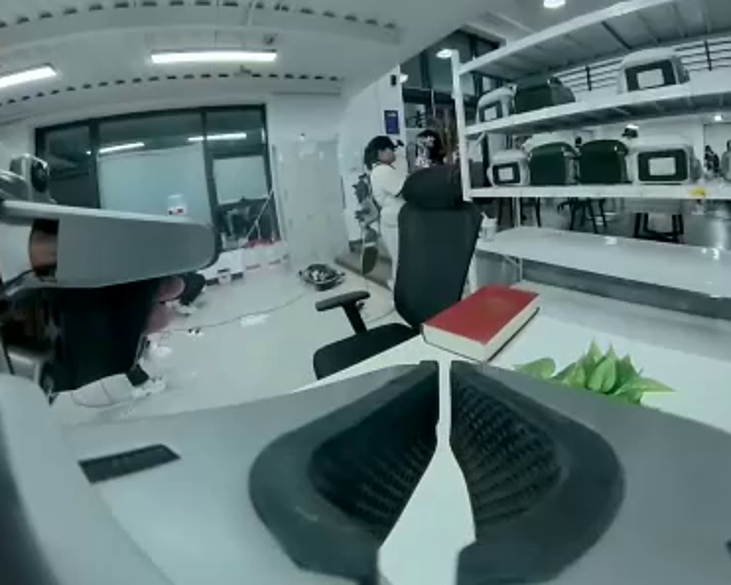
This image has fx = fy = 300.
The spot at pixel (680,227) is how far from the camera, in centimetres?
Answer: 190.6 cm
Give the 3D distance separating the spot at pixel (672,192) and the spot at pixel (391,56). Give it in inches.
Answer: 137.3 in
